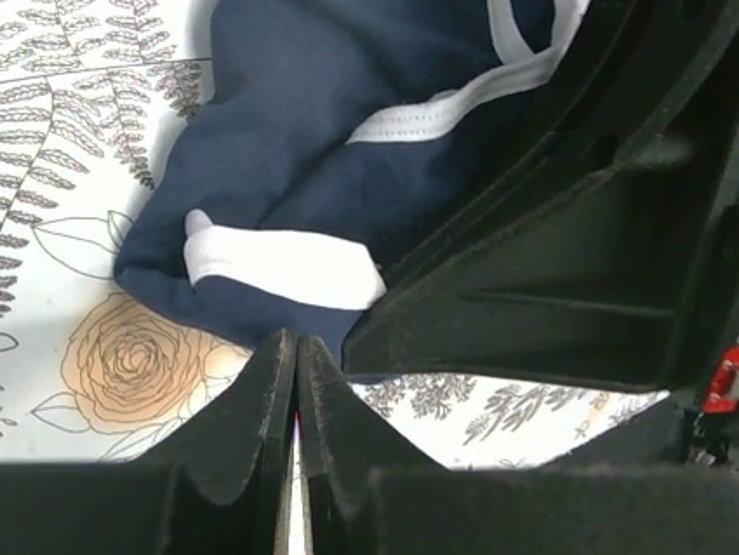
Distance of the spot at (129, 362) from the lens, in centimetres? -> 16.9 cm
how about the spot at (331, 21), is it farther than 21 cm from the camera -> no
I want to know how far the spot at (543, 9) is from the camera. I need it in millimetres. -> 209 mm
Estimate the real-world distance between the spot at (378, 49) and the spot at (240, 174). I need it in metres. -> 0.049 m
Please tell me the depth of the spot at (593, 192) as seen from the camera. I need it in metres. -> 0.156 m
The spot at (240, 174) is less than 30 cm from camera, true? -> yes
